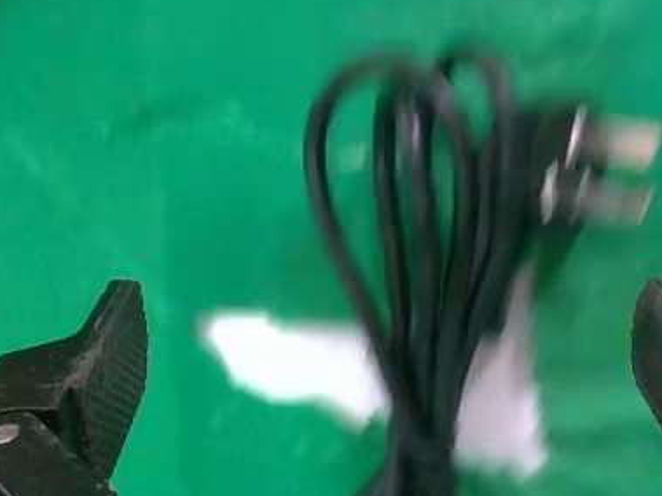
- I want to know how far the green cover at (275, 472) is from the camera. I need it in m. No need to be exact. Reply in plain English.
- It's 0.24 m away.
- Using depth, how far is pixel (322, 192) from the green cover at (275, 472) (m)? No need to be exact. Reply in plain English.
- Estimated: 0.09 m.
- Looking at this photo, is pixel (418, 427) or pixel (201, 493) farther from where the picture was taken? Reply in plain English.
- Pixel (201, 493) is further away.
- How far off is pixel (629, 210) from whoever took this picture (m)? No need to be exact. Reply in plain English.
- It's roughly 0.20 m from the lens.
- Out of pixel (156, 427) and pixel (322, 192), which is closer in? Reply in plain English.
- Going with pixel (322, 192).
